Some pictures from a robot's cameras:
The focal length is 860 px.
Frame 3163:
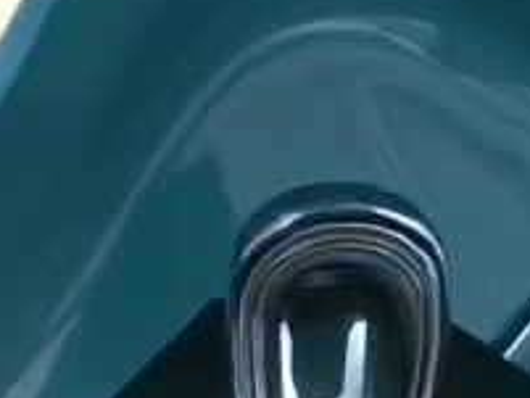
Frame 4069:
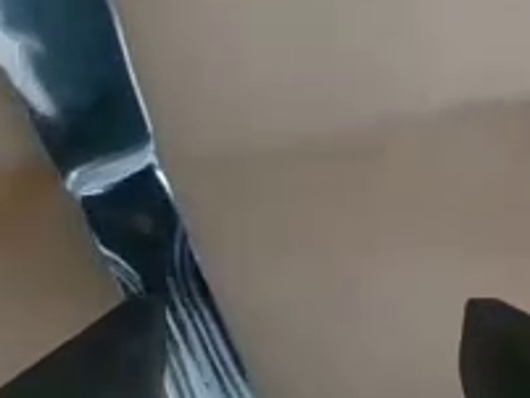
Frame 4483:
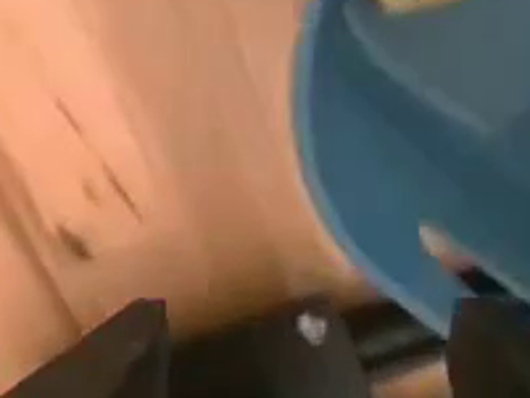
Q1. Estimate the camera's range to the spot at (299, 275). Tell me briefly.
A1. Estimated at 29.7 centimeters.

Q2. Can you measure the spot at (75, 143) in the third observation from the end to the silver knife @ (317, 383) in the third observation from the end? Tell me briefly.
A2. Straight line: 7.8 centimeters.

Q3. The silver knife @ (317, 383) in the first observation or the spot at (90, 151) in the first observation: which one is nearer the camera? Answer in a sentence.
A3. I'd say the silver knife @ (317, 383) in the first observation.

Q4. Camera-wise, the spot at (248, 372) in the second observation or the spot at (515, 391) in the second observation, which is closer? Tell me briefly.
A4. the spot at (515, 391) in the second observation

